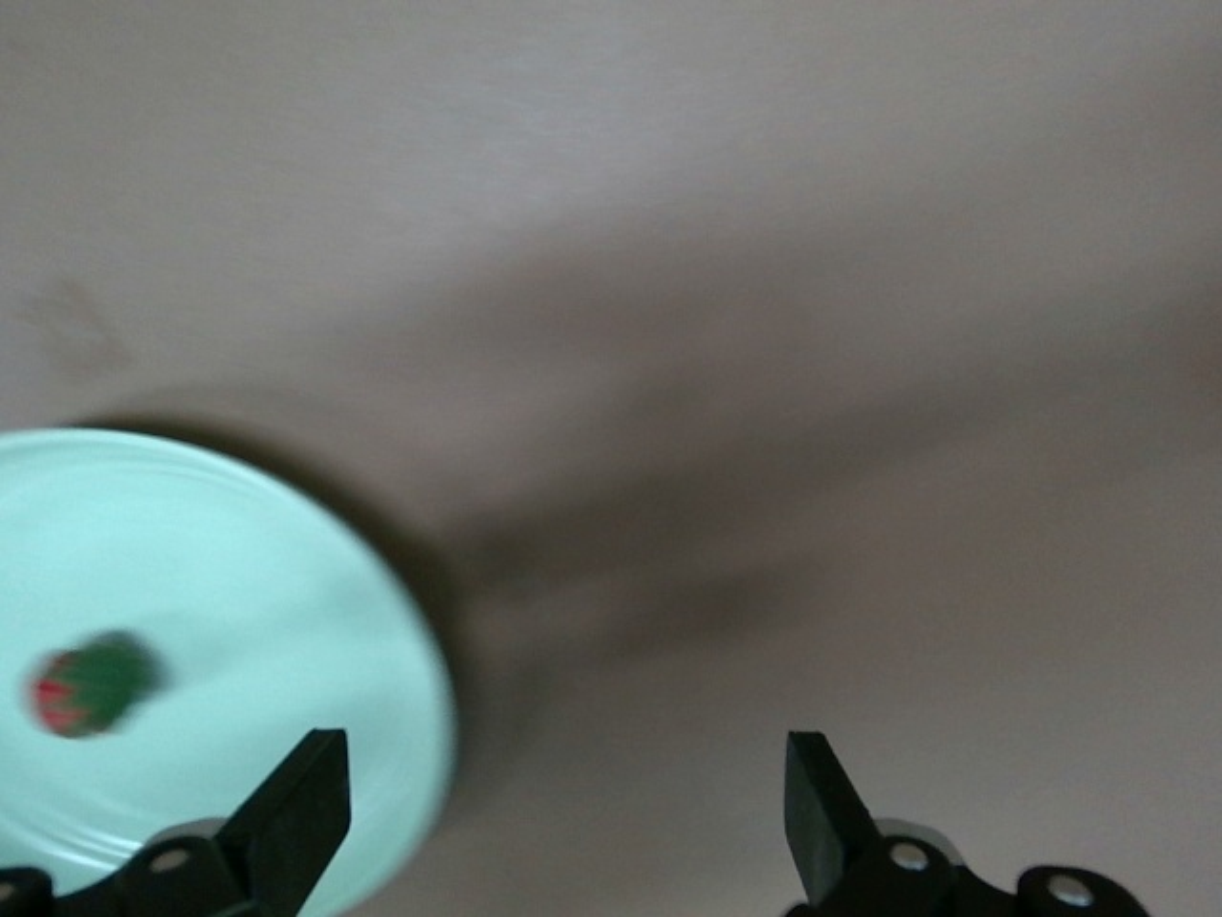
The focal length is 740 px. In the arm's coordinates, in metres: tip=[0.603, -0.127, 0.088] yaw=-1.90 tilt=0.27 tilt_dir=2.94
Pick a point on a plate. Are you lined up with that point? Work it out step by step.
Plate: at (230, 593)
Where the gripper would land: (576, 554)
Error right in the picture ≈ -0.117 m
Error up in the picture ≈ -0.008 m
Picture right, in the arm's axes = (cos(yaw), sin(yaw)) = (cos(-1.90), sin(-1.90)) = (-0.323, -0.946)
Picture up, in the arm's axes = (-sin(yaw), cos(yaw)) = (0.946, -0.323)
Move = error right × picture right + error up × picture up = -0.117 × (-0.323, -0.946) + (-0.008) × (0.946, -0.323) = (0.030, 0.113) m
Target = tip + move = (0.603, -0.127) + (0.030, 0.113) = (0.633, -0.014) m
Length of the move = √(0.030² + 0.113²) = 0.117 m
Lined up (within 0.02 m)? 0.117 ≥ 0.02, so no
